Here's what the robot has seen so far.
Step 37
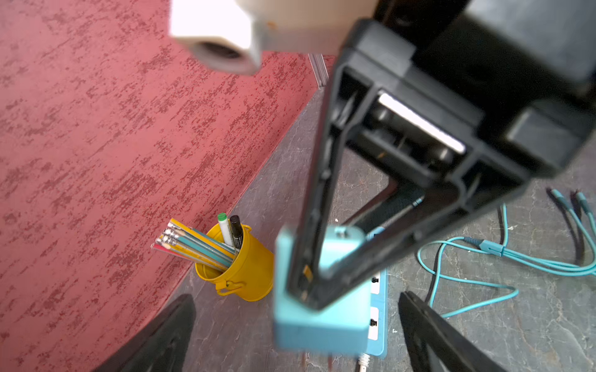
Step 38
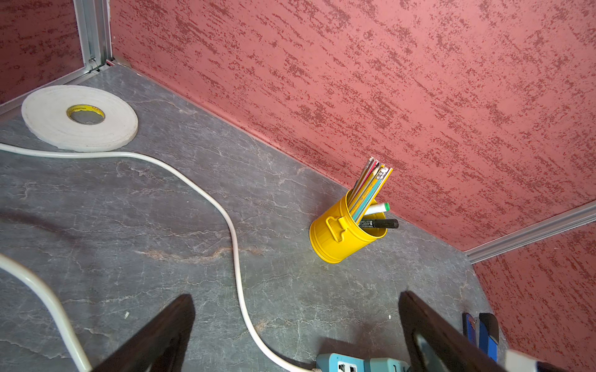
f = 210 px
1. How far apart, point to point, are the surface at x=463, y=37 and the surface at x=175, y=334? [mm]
approx 506 mm
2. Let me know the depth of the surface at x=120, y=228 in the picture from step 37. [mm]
I'd say 392 mm.
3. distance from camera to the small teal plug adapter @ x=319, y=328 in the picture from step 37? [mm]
Approximately 81 mm.
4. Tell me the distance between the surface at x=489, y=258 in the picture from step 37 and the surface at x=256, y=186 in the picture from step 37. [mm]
Close to 476 mm.
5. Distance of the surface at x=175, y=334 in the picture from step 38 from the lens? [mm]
It's about 82 mm away.
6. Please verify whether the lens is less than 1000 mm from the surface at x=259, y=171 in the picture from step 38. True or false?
True.
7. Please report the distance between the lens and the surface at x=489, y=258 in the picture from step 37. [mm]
280 mm or so.
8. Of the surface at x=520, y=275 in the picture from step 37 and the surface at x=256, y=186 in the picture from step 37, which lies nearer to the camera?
Looks like the surface at x=520, y=275 in the picture from step 37.
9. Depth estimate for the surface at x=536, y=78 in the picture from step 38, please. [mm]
Its depth is about 374 mm.
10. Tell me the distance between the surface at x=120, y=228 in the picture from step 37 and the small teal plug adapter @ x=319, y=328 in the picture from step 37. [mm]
Roughly 460 mm.
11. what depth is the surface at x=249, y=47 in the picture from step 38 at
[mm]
The camera is 397 mm from the surface at x=249, y=47 in the picture from step 38.
